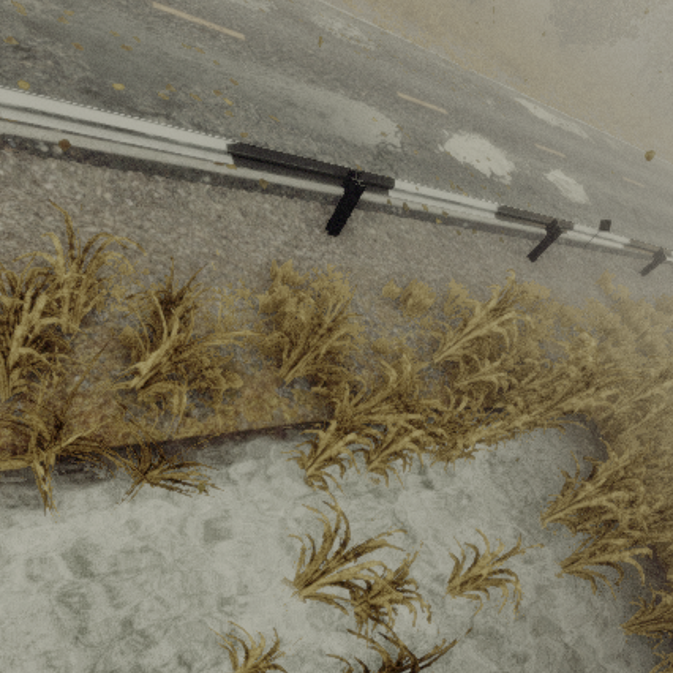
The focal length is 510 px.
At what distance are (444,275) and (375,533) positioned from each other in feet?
15.8

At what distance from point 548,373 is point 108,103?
6.79m

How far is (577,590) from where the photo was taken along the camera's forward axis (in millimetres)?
5969

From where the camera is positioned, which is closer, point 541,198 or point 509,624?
point 509,624

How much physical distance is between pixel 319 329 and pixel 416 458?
2375 millimetres

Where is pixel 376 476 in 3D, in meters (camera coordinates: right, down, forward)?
(0.50, 1.70, 5.92)

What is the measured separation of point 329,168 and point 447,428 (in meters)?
3.95

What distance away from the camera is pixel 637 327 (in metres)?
10.8

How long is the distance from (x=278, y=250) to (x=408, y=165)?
4.23 metres

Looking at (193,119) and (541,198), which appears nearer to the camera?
(193,119)

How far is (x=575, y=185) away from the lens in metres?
14.3

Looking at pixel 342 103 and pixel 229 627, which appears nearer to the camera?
pixel 229 627

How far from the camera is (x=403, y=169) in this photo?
9.91 meters

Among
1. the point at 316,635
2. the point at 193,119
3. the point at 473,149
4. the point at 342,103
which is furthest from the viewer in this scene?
the point at 473,149

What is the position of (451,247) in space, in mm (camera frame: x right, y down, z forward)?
(2151, -1602, 9403)

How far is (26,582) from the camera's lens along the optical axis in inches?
158

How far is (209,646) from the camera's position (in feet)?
13.6

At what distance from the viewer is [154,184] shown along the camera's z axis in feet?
22.4

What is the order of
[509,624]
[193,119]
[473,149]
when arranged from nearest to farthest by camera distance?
[509,624]
[193,119]
[473,149]

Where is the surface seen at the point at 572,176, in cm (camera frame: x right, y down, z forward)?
(689, -458, 1465)

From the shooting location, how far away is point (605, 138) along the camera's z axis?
2000 centimetres

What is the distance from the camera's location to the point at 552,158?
14645 millimetres

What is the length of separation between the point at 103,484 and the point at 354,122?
7.96m
